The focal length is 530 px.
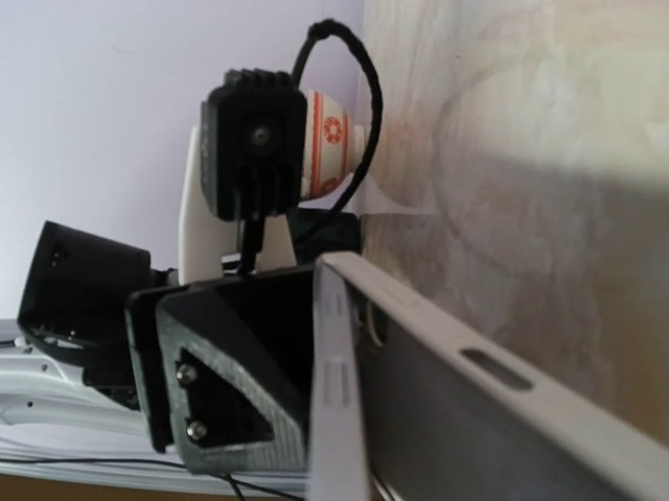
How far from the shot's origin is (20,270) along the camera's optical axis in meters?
0.671

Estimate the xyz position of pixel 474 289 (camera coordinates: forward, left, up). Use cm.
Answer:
(20.2, -5.6, -1.5)

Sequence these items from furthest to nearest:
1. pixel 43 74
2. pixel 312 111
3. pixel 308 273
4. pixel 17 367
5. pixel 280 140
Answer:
pixel 43 74
pixel 312 111
pixel 17 367
pixel 308 273
pixel 280 140

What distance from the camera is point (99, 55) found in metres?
0.604

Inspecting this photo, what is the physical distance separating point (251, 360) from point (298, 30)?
546 mm

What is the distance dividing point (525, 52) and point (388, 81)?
25.3 centimetres

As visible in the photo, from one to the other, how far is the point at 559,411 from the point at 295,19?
2.018ft

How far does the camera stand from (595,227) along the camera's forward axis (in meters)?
0.120

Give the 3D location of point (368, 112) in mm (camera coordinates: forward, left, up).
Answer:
(503, -38, 133)

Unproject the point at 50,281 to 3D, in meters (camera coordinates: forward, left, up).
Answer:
(0.231, 0.130, -0.014)

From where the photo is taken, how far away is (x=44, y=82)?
608 millimetres

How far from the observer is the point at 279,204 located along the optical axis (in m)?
0.196

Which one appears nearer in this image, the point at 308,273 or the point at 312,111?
the point at 308,273

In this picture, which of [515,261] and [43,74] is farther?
[43,74]

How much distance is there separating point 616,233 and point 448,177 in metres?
0.133

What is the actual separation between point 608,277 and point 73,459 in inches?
33.24

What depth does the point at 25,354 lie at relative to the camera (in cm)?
34.2

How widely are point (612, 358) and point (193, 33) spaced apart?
61.4 cm

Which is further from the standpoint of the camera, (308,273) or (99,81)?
(99,81)

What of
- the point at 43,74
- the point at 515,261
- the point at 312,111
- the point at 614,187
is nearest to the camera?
the point at 614,187

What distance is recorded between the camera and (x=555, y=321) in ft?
0.449

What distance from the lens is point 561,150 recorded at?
0.451ft

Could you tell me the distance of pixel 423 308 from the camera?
0.394 feet
